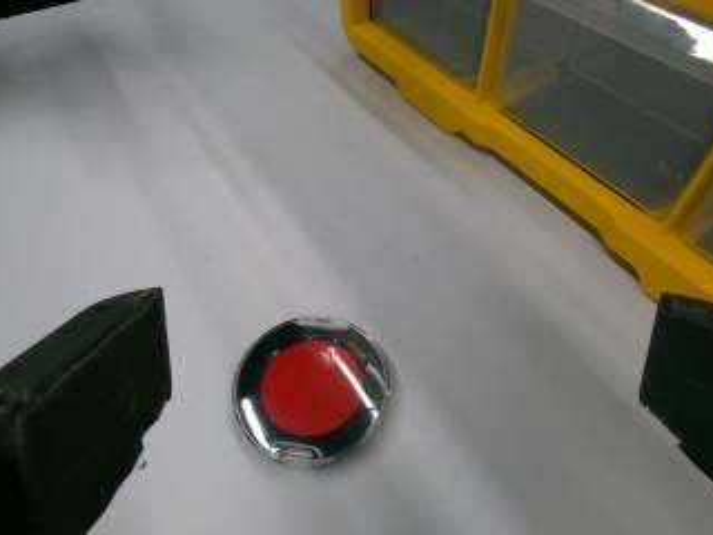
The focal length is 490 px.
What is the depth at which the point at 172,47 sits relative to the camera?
0.379 metres

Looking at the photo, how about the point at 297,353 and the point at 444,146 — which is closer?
the point at 297,353

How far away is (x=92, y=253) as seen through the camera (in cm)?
24.9

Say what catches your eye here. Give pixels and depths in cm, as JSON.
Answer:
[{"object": "disc", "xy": [315, 388], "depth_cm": 19.1}]

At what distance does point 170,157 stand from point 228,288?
0.113 metres

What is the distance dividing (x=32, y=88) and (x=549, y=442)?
0.402 m

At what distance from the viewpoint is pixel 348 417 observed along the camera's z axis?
18.4 cm

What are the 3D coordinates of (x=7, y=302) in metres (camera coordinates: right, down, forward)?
(-0.169, 0.017, 0.232)

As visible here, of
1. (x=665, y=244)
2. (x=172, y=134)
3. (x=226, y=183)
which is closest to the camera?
(x=665, y=244)

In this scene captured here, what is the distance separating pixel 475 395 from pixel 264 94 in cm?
24.6

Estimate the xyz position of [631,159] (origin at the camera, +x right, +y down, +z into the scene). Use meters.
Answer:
(0.123, -0.048, 0.216)

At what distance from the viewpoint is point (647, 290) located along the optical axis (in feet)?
0.721

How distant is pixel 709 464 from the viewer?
0.074 meters

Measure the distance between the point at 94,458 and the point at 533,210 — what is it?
0.775 feet

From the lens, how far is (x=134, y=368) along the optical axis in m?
0.077

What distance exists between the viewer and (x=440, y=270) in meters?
0.233

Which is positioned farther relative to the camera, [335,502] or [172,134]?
[172,134]

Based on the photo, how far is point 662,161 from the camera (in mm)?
203
